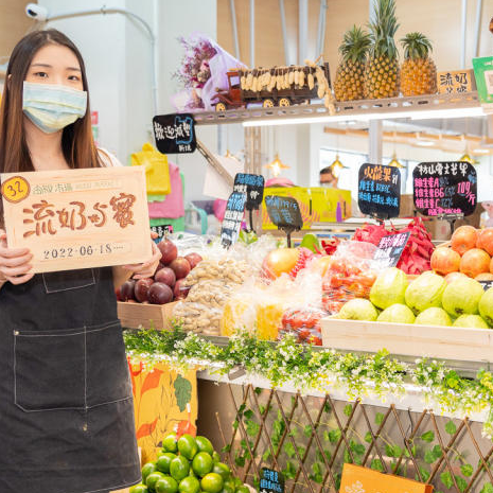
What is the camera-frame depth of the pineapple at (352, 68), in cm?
342.2
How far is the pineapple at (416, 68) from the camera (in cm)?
326.4
